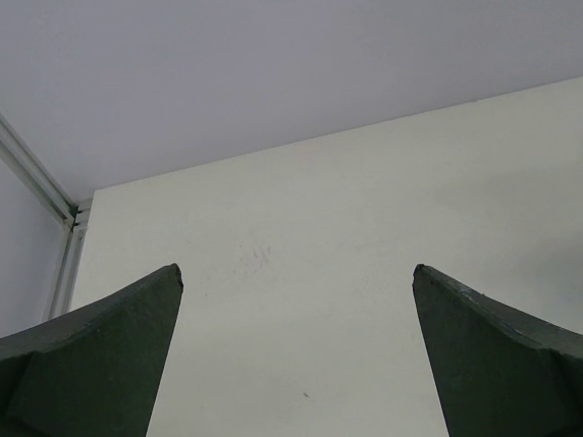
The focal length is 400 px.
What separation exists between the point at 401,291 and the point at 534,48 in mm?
496

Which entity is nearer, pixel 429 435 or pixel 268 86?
pixel 429 435

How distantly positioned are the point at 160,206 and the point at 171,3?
29.3cm

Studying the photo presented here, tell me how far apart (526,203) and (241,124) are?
44.5 cm

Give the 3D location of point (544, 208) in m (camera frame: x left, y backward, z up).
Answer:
(-0.343, -0.529, 0.014)

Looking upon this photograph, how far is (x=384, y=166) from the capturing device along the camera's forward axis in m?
0.629

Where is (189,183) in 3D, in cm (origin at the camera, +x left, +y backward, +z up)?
(17.1, -67.5, 5.8)

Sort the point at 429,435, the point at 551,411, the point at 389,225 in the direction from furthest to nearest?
the point at 389,225 > the point at 429,435 > the point at 551,411

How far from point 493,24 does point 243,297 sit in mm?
561

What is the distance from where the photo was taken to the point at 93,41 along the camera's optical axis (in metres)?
0.533

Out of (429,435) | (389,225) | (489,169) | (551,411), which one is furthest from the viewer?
(489,169)

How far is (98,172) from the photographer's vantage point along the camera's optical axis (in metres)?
0.680

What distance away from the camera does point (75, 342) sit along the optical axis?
8.1cm

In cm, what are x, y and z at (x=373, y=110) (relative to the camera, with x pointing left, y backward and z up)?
(-14.2, -69.0, 18.6)

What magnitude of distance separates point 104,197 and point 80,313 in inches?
25.62

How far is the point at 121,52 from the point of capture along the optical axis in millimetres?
550

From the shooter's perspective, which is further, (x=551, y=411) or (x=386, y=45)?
(x=386, y=45)

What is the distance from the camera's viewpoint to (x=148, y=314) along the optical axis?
0.117 m

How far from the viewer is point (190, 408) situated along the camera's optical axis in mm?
425

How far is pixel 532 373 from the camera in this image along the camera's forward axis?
0.231 feet

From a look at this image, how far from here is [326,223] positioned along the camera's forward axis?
56.8 cm

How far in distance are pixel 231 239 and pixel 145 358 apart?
463mm

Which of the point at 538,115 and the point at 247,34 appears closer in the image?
the point at 247,34
